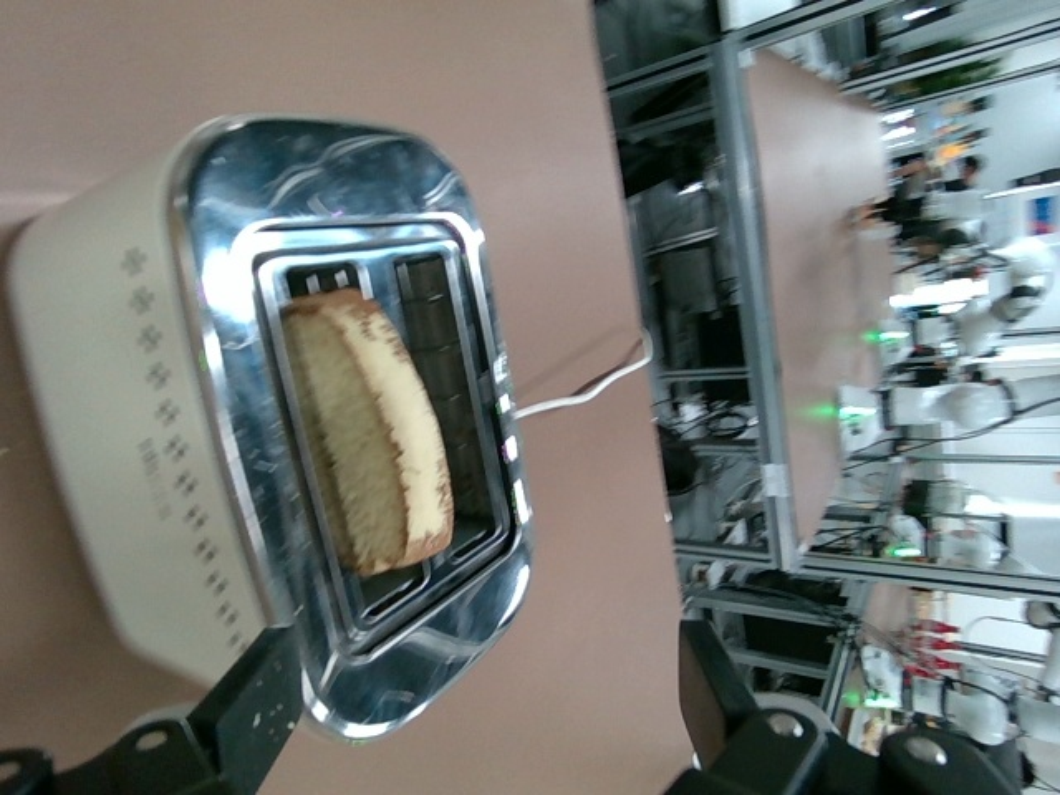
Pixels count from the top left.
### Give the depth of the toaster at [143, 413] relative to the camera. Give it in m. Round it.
0.23 metres.

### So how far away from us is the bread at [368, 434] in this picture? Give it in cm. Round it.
21 centimetres.

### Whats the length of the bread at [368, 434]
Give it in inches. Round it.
4 inches.

